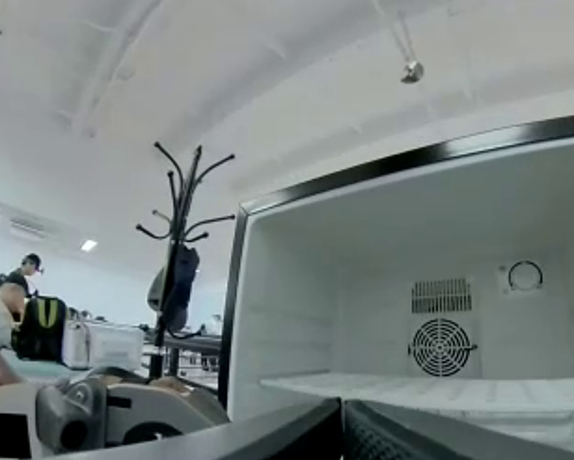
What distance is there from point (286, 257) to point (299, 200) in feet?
0.350

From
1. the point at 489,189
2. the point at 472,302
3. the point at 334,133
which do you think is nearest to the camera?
the point at 489,189

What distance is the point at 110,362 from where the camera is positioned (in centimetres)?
158.9

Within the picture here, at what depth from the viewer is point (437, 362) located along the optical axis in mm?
327

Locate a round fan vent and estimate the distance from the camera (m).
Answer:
(442, 347), 0.331 m

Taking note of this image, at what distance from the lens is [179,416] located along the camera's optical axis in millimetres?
152

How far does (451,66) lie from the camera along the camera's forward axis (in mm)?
2501

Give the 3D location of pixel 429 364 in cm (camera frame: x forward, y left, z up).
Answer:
(33.3, -19.6, -18.9)

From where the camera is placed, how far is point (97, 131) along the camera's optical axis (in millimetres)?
3878

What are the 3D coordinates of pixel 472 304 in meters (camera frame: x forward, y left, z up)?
(0.326, -0.255, -0.102)

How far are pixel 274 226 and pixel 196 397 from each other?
238 millimetres

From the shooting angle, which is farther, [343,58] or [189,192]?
[343,58]

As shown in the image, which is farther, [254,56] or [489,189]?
[254,56]

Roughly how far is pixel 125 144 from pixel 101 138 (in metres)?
0.390

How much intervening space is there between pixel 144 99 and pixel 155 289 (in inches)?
132.26

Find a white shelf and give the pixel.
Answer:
[450,390]

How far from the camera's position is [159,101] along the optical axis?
11.404 feet

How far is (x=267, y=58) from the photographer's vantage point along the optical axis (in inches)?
113.98

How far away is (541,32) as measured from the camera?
1.829 metres

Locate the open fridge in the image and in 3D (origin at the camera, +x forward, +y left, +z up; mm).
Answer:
(355, 246), at (386, -95, -23)
